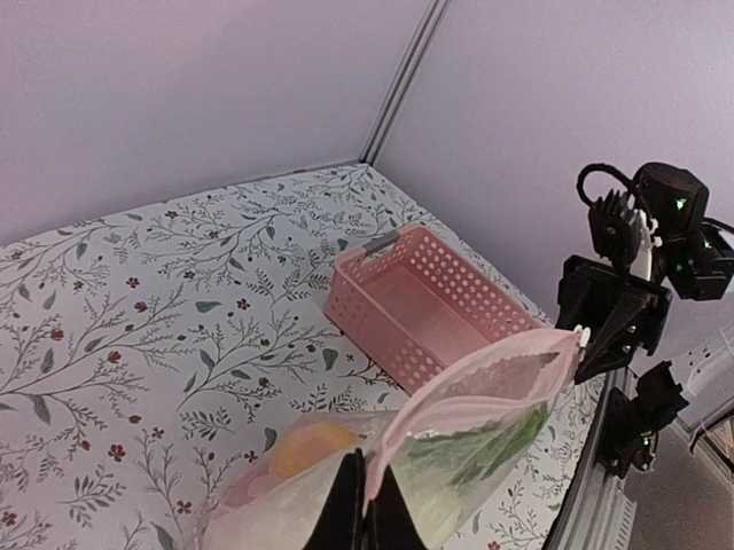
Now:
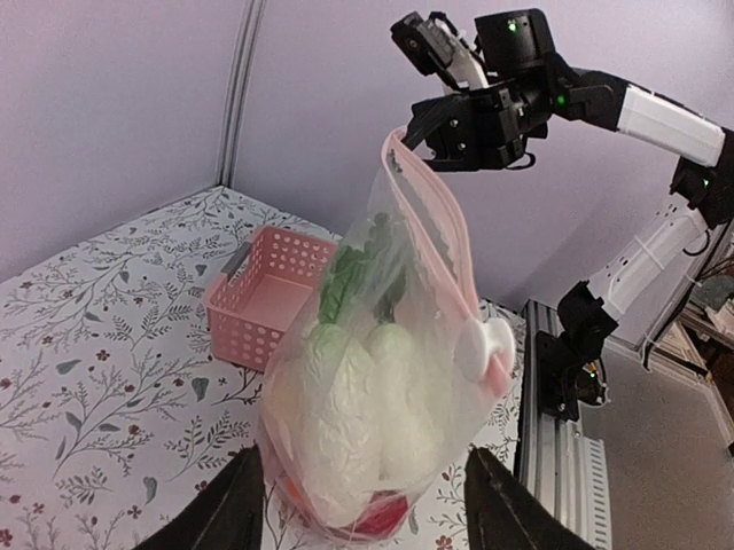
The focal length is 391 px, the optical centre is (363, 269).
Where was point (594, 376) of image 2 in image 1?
[647, 444]
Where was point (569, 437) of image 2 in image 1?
[612, 490]
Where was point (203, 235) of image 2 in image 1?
[347, 210]
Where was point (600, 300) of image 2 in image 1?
[679, 387]
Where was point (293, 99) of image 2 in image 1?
[456, 104]
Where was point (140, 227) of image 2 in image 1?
[288, 186]
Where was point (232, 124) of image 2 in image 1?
[390, 109]
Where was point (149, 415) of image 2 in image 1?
[280, 372]
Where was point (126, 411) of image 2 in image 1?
[259, 363]
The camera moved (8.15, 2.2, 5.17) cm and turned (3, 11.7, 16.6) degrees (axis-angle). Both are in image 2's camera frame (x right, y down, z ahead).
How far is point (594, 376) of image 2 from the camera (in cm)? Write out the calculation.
Same point in image 1: (647, 444)
Lens distortion: too large to triangulate
Estimated depth ≈ 56.4 cm
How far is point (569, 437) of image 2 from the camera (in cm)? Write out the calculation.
Same point in image 1: (612, 490)
Lens distortion: too large to triangulate
Estimated depth ≈ 45.2 cm
